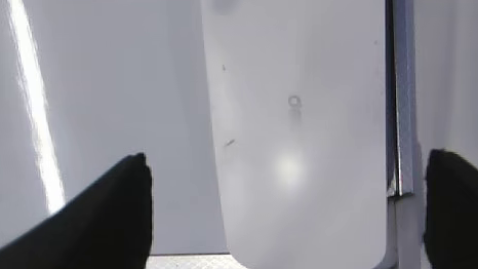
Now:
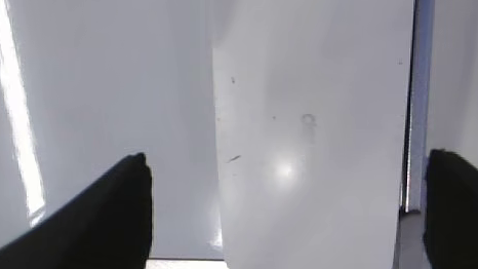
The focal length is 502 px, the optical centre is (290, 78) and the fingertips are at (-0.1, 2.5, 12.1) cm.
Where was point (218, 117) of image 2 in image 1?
[213, 104]
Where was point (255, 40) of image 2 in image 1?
[243, 29]
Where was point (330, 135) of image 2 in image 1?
[317, 117]
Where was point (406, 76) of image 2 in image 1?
[383, 55]
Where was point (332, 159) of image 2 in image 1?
[321, 142]
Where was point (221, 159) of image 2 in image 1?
[217, 146]
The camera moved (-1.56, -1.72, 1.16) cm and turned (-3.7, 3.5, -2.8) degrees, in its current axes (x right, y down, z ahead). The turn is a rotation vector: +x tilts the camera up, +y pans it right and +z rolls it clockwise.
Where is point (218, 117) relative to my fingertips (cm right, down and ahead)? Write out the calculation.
Match in image 1: (213, 104)
Lens distortion: small
Corrected for the turn = (213, 104) rotated by (3.7, -3.5, 2.8) degrees = (181, 67)
Disparity in y = 67 - 117 = -50 px
Pixels from centre = 67 - 78 = -11 px
Depth = (focal length · move down - pixels from centre · move ahead) / disparity = (502 · (-1.72) - (-11) · 1.16) / (-50) = (-863.44 - (-12.76)) / (-50) = -850.68 / (-50) = 17.0 cm
Right of the camera = (x - centre x) · depth / focal length = (218 - 290) · 17.0 / 502 = -2.4 cm
Down from the camera = (y - centre y) · depth / focal length = (117 - 78) · 17.0 / 502 = 1.3 cm
From the fingertips = (right, down, depth) - fingertips = (-2.4, 1.3, 17.0) - (-0.1, 2.5, 12.1) = (-2.3, -1.2, 4.9) cm
Would the fingertips close on that exact spot? no
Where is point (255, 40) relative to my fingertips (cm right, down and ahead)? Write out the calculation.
Match in image 1: (243, 29)
Lens distortion: small
Corrected for the turn = (243, 29) rotated by (3.7, -3.5, 2.8) degrees = (215, -8)
Disparity in y = -8 - 40 = -48 px
Pixels from centre = -8 - 78 = -86 px
Depth = (focal length · move down - pixels from centre · move ahead) / disparity = (502 · (-1.72) - (-86) · 1.16) / (-48) = (-863.44 - (-99.76)) / (-48) = -763.68 / (-48) = 15.9 cm
Right of the camera = (x - centre x) · depth / focal length = (255 - 290) · 15.9 / 502 = -1.1 cm
Down from the camera = (y - centre y) · depth / focal length = (40 - 78) · 15.9 / 502 = -1.2 cm
From the fingertips = (right, down, depth) - fingertips = (-1.1, -1.2, 15.9) - (-0.1, 2.5, 12.1) = (-1.0, -3.7, 3.8) cm
Would the fingertips close on that exact spot? no
